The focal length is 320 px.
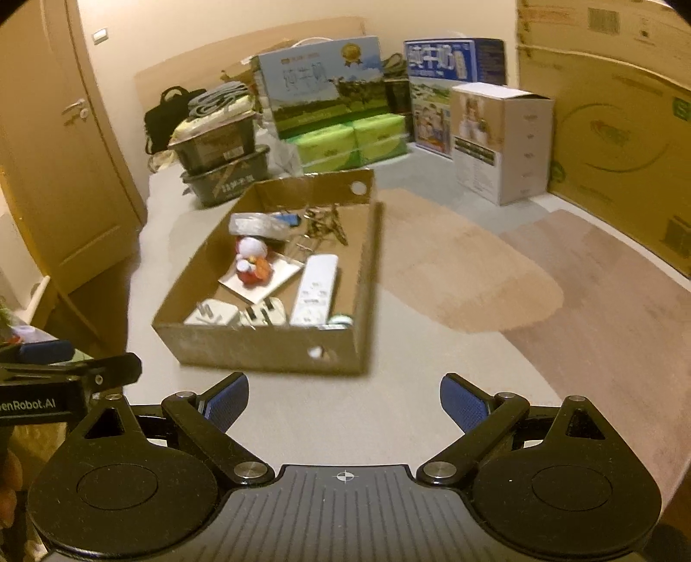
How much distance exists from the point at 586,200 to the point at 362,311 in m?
0.449

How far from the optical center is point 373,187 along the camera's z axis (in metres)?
0.439

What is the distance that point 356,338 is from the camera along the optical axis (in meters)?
0.267

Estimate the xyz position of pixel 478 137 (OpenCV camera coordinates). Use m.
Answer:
(0.214, -0.257, 0.438)

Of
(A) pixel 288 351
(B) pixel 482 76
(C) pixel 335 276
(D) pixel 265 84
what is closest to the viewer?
(A) pixel 288 351

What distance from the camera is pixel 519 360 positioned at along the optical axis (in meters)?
0.268

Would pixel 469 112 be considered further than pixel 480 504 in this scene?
Yes

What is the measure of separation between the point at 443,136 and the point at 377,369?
565mm

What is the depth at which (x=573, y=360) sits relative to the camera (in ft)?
0.827

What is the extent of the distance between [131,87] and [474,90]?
1.649 meters

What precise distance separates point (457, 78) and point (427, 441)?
0.613 meters

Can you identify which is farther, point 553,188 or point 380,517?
point 553,188

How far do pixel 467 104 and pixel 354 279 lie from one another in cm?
34.1

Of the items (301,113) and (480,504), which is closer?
(480,504)

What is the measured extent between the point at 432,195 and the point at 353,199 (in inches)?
5.37

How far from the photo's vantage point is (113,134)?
3.981 feet

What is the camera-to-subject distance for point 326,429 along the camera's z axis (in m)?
0.255

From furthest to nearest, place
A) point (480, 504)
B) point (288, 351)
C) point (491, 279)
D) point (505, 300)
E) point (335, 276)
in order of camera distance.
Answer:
point (335, 276) > point (491, 279) > point (505, 300) > point (288, 351) > point (480, 504)

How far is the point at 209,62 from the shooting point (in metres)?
1.198

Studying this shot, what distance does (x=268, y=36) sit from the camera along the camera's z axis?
49.18 inches

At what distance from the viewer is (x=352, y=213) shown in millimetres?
507

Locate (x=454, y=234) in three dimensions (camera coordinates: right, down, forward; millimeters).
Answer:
(154, -91, 428)

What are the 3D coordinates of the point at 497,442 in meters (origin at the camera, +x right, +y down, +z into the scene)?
(0.036, 0.034, 0.065)
